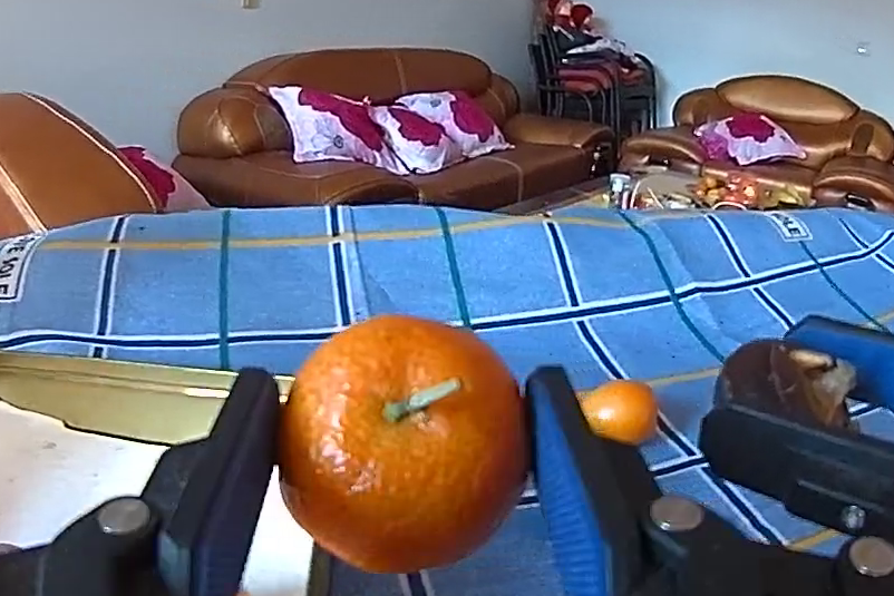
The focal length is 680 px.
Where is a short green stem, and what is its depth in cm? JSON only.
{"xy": [448, 388], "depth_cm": 10.4}
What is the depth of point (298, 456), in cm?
10.3
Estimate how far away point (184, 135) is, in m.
2.691
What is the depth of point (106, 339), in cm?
38.8
